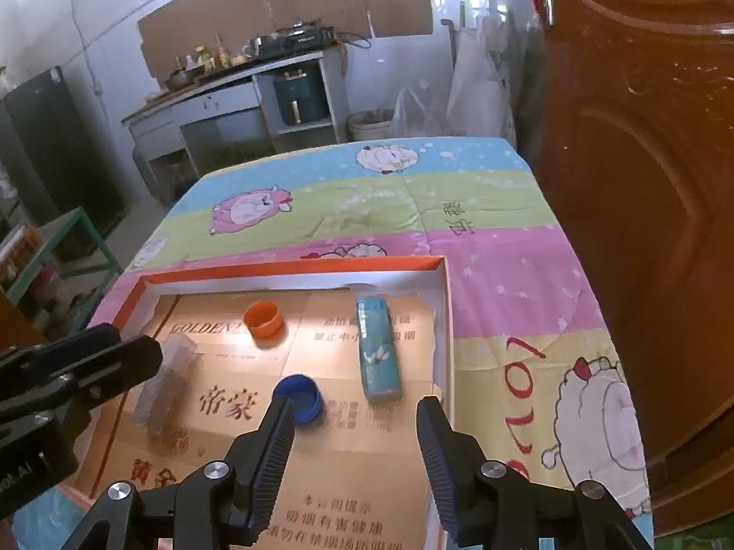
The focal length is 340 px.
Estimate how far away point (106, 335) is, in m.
0.143
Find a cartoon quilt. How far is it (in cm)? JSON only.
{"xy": [544, 397], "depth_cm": 19.0}
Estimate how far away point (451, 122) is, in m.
1.197
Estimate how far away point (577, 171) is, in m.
0.611
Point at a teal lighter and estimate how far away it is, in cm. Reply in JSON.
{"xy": [381, 380], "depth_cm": 20.1}
